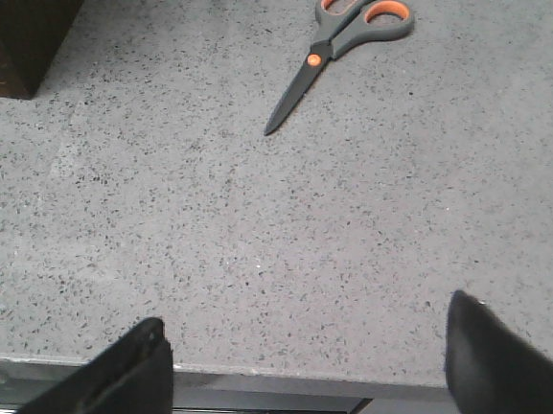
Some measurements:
**Please report the distance between the lens and the scissors. (in centimeters) Tell me briefly.**
It's about 38.8 cm away.

**In the end effector frame, what up/down move lines me up with the scissors (centimeters)? Tell me briefly.**
Jog 7.9 cm up.

**How far laterally do the gripper fingers have to travel to be aligned with the scissors (centimeters)? Tell me briefly.**
Approximately 2.7 cm to the right.

